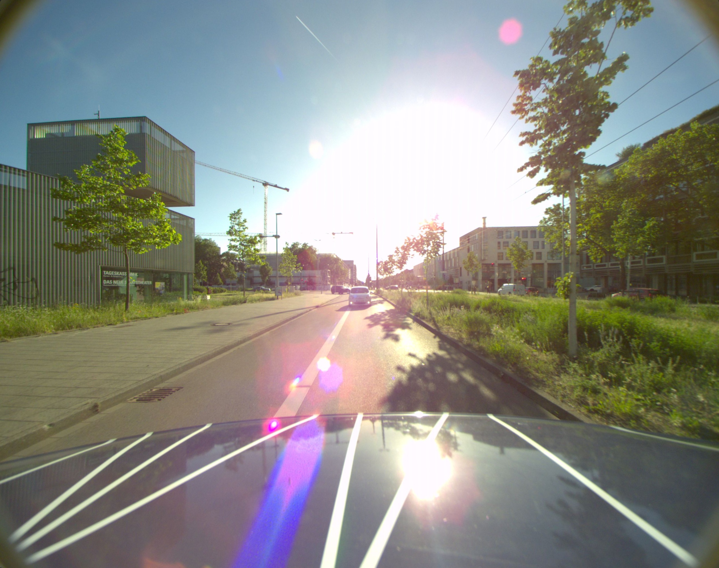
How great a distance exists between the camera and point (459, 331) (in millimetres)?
7884

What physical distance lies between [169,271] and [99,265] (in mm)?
4900

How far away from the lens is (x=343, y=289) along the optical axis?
4838 cm

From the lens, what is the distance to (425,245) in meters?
14.7

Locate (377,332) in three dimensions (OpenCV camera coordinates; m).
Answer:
(0.57, 1.61, 8.96)

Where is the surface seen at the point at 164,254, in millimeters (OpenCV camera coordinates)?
(-15105, -2477, 19362)

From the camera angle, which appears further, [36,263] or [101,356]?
[36,263]

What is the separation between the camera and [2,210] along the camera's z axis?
1119 centimetres

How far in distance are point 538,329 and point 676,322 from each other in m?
9.02

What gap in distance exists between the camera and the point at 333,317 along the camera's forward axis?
13330mm

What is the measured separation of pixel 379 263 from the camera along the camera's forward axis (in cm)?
4365

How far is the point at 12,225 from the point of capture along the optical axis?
1149 centimetres

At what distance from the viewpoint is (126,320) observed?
9864mm

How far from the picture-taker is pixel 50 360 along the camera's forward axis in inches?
211

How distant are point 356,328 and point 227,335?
447cm

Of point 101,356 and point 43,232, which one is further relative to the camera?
point 43,232

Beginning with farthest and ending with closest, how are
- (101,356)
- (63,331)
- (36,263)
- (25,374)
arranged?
(36,263) → (63,331) → (101,356) → (25,374)

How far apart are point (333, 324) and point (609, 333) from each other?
340 inches

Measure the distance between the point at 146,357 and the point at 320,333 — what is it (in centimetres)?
476

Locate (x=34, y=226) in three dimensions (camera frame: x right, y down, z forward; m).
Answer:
(-15.80, -2.92, 12.22)

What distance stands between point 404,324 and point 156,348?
802 centimetres

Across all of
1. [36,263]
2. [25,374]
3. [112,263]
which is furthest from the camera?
[112,263]

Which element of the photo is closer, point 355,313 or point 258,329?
point 258,329
